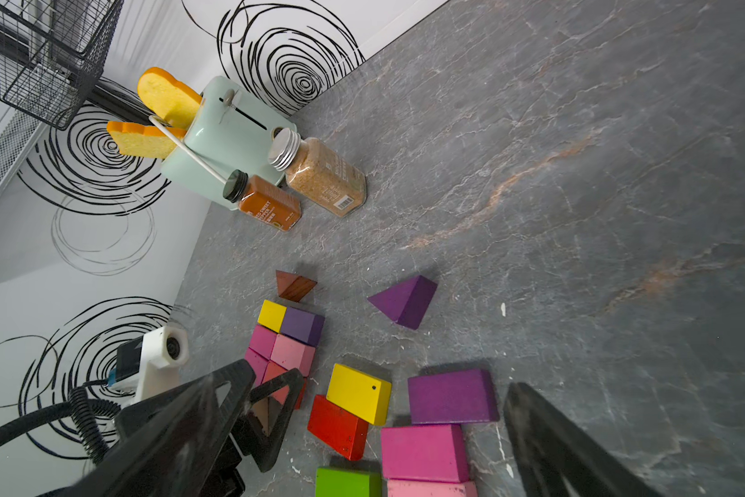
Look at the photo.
camera-to-red brick distance: 0.259 m
the red brick span across: 0.032 m
the packed group range from camera: 0.354 m
the brown wedge depth estimate: 0.364 m
